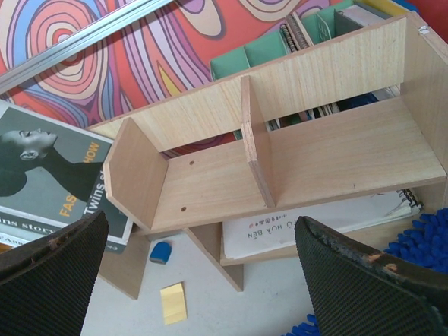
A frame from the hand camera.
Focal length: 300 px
Relative to my fingertips, how far to the side is the bookshelf at column 383, row 146? Tell me briefly. Answer: Looks like 21.8 cm to the right.
Where does the spiral notebook at column 249, row 236 sit, left or right, with respect to the gripper? Tell me briefly. Answer: right
